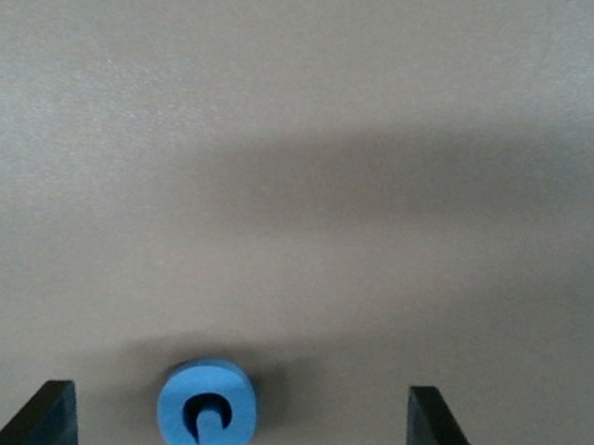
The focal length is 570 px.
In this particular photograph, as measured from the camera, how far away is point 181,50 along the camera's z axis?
6.82 inches

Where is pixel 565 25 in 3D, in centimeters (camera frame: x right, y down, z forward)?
(8.5, -6.2, 17.7)

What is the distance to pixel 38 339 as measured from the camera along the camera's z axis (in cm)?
18.4

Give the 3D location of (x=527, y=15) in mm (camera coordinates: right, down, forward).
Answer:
(72, -65, 176)

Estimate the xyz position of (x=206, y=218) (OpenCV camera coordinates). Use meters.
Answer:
(-0.029, -0.001, 0.181)

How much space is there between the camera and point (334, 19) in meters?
0.174

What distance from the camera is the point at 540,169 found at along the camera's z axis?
0.183 meters

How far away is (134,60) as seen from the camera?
0.173 m

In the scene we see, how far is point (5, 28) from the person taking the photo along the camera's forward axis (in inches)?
6.69

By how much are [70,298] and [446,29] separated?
0.148 m

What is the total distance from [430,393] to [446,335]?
0.156 feet

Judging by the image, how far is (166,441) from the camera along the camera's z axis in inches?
7.27

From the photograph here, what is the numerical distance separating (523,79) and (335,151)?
0.209 feet

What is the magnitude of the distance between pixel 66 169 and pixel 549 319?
16.5 cm

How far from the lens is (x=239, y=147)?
178 mm

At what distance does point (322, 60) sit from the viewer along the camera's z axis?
0.575 feet

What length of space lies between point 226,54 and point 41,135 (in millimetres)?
64

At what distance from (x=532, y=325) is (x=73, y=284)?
15.1cm
